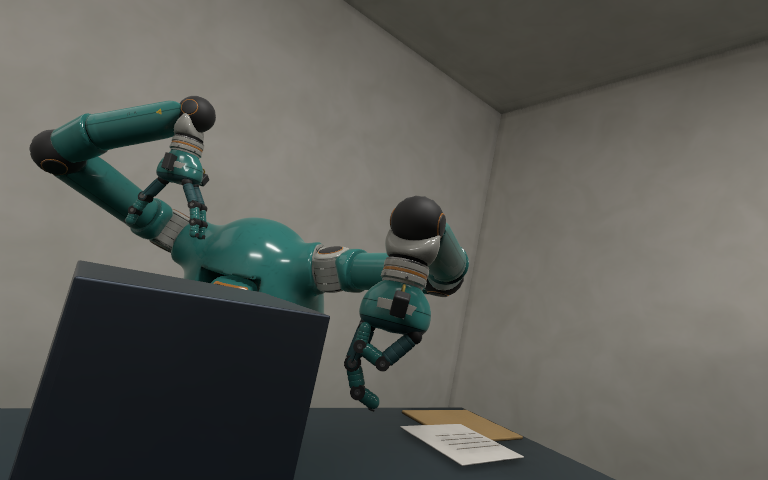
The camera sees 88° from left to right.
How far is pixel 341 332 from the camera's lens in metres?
3.284

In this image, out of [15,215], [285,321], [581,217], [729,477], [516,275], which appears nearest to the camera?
[285,321]

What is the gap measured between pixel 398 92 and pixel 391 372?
8.329 feet

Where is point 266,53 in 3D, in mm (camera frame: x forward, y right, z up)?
(2862, -846, 1342)

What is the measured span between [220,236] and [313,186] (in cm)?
213.3

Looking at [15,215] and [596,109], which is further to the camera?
[596,109]

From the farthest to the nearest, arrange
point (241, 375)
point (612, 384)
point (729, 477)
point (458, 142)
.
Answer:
point (458, 142), point (612, 384), point (729, 477), point (241, 375)

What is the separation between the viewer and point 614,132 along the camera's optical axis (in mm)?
3423

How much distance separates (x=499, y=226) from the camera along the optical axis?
4.126m

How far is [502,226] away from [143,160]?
10.445 feet

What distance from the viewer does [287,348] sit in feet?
1.045

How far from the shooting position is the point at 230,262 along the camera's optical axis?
97.4 cm

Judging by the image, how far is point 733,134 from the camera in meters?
2.761

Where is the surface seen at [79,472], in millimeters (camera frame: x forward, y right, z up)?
(240, -184, -140)

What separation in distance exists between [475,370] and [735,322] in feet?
6.807

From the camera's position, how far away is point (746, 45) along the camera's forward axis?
282.8 centimetres

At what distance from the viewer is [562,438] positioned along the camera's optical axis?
10.290 feet

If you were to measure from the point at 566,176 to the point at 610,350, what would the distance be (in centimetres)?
156.8

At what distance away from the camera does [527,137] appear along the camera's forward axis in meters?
4.130

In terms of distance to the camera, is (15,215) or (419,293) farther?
(15,215)

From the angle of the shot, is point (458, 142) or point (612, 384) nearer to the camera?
point (612, 384)

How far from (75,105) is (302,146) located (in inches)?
54.07

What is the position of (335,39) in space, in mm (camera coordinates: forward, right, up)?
(3198, -390, 1613)
